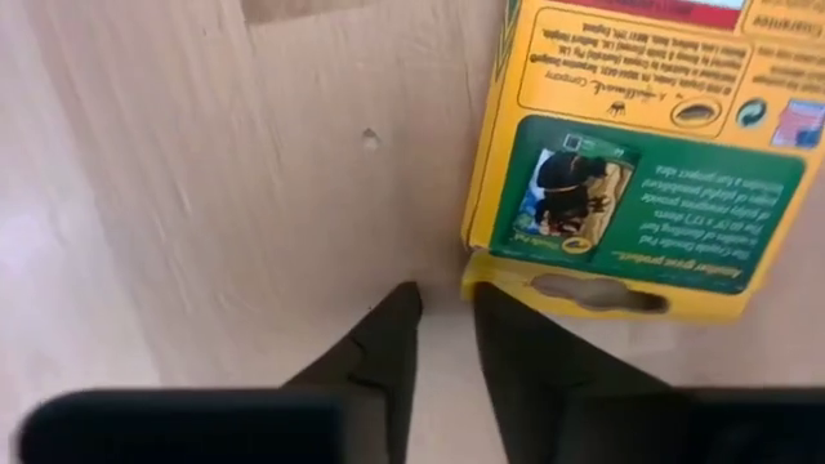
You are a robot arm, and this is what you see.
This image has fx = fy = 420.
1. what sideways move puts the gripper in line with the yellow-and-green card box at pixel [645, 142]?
Roughly 3.6 cm right for the yellow-and-green card box at pixel [645, 142].
